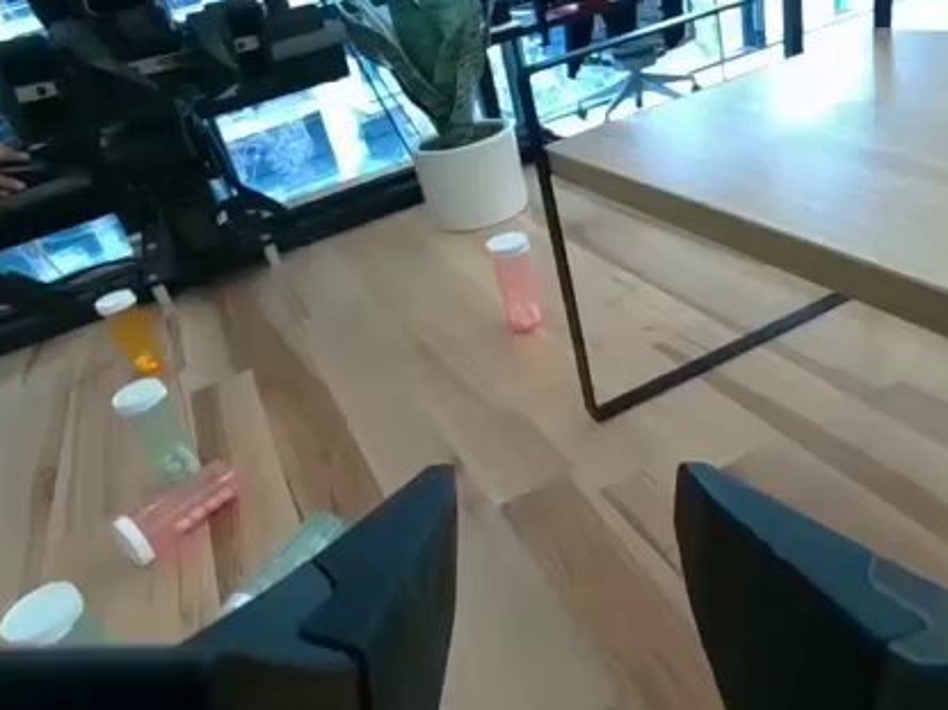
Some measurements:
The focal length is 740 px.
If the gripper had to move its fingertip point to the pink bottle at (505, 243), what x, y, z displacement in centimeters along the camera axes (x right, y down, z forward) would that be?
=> (-1.2, -10.1, 37.4)
